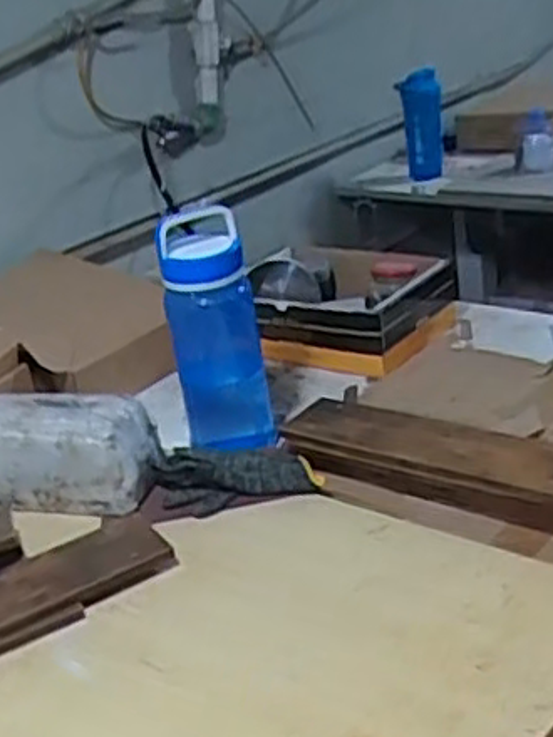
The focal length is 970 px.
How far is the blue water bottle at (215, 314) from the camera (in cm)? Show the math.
Opposite edges: (191, 208), (237, 450)
True size ≈ 28.3 cm
Apparent size = √((237 − 191)² + (450 − 208)²) = 246 px
Distance from the camera = focal length × true size / apparent size = 970 × 28.3 / 246 = 111.6 cm
